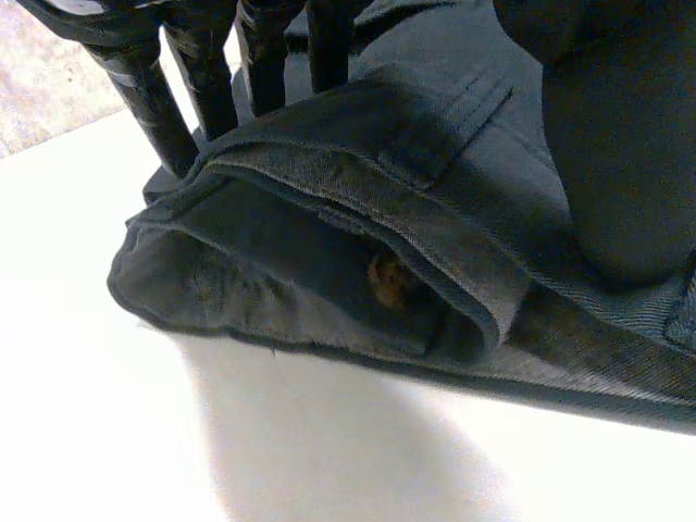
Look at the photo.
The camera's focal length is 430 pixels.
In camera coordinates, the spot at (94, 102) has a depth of 563 millimeters.
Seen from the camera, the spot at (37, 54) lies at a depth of 510 millimeters.
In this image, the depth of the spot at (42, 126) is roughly 533 millimeters.
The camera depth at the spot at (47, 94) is 527 millimeters.
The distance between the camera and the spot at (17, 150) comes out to 523 millimeters.
